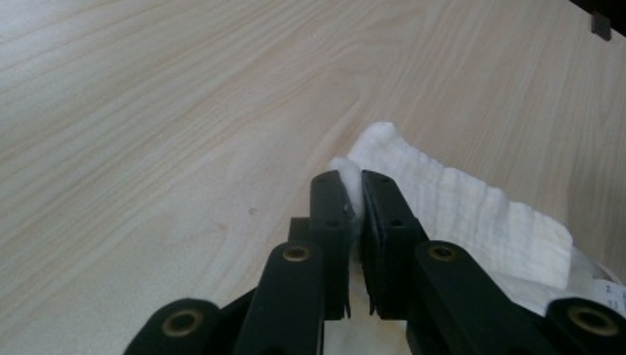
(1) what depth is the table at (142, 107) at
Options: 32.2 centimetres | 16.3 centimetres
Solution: 16.3 centimetres
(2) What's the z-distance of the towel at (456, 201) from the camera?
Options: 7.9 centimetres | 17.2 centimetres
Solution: 17.2 centimetres
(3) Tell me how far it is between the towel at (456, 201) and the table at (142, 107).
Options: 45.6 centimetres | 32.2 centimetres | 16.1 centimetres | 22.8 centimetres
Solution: 16.1 centimetres
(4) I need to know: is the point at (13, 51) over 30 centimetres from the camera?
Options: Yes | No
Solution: No
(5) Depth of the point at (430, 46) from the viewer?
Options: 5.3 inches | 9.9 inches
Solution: 9.9 inches
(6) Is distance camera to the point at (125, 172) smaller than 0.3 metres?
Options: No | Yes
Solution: Yes
